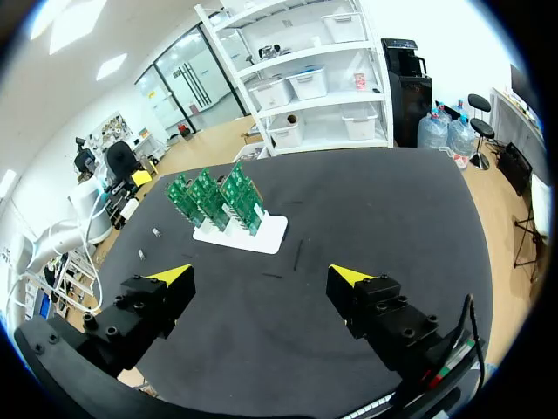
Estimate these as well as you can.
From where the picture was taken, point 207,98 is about 3226mm away.
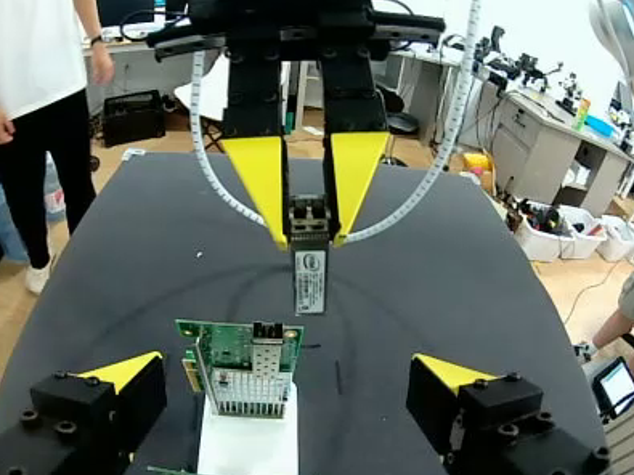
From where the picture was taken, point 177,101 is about 2493mm away.
